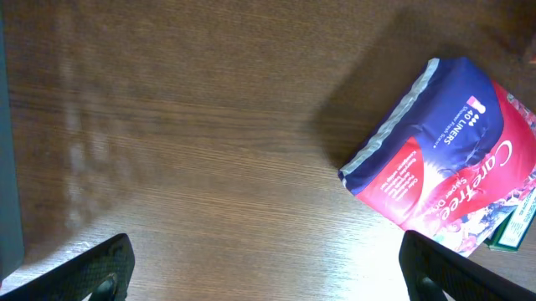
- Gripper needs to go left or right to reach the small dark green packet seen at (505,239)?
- right
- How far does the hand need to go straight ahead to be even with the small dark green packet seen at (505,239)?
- 4 inches
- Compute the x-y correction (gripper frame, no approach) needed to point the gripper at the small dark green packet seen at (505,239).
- 8 inches to the right, then 4 inches down
